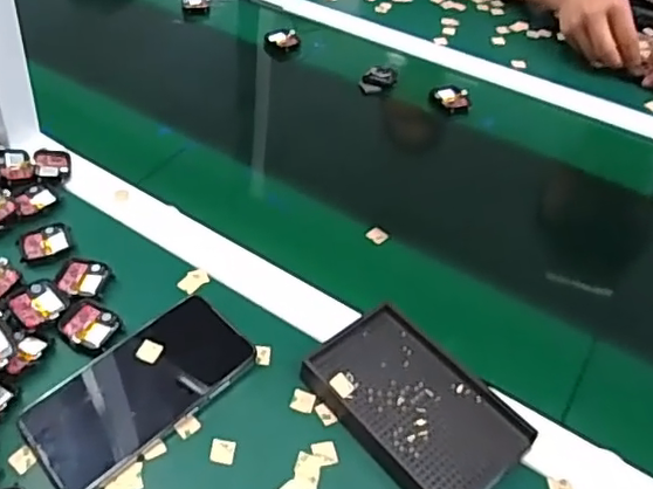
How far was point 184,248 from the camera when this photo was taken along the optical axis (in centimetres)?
58.7

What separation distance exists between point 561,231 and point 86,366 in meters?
0.845

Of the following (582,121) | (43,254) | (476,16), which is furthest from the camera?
(476,16)

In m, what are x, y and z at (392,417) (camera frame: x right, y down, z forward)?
(0.042, 0.116, 0.493)

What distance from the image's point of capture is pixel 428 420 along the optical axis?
494 millimetres

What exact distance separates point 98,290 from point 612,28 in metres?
0.680

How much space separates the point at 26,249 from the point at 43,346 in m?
0.104

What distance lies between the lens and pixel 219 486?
0.457m

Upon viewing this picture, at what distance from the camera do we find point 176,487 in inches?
17.80

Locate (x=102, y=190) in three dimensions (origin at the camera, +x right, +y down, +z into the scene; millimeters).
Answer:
(-216, -52, 621)

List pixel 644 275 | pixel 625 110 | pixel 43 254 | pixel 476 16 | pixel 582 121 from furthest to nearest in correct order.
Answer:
1. pixel 644 275
2. pixel 476 16
3. pixel 625 110
4. pixel 582 121
5. pixel 43 254

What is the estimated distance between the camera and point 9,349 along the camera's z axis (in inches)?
18.88

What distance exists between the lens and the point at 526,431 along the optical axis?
0.494 meters

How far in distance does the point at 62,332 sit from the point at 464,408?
298 millimetres

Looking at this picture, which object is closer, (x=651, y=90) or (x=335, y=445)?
(x=335, y=445)

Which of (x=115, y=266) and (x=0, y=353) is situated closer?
(x=0, y=353)

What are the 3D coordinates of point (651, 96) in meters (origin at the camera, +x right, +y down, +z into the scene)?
(0.377, -0.179, 0.843)

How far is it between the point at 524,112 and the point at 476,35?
0.654 feet

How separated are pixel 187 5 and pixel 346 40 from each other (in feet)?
0.766

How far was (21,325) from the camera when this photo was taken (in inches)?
19.65

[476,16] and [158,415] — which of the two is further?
[476,16]

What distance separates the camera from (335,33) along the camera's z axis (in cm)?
90.2

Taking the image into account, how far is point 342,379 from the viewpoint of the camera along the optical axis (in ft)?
1.646
